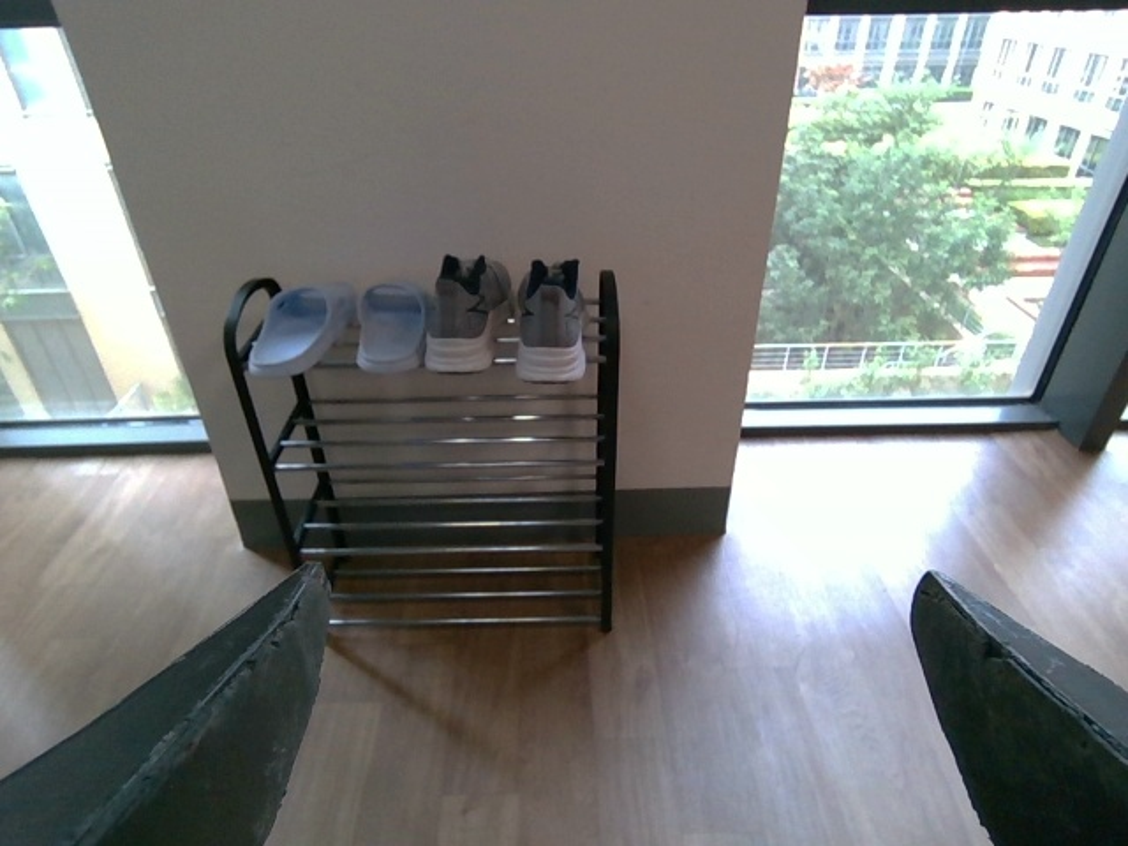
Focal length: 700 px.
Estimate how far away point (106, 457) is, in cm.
152.6
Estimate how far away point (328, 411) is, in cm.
112.9
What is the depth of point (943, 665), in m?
0.091
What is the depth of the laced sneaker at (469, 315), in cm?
89.7
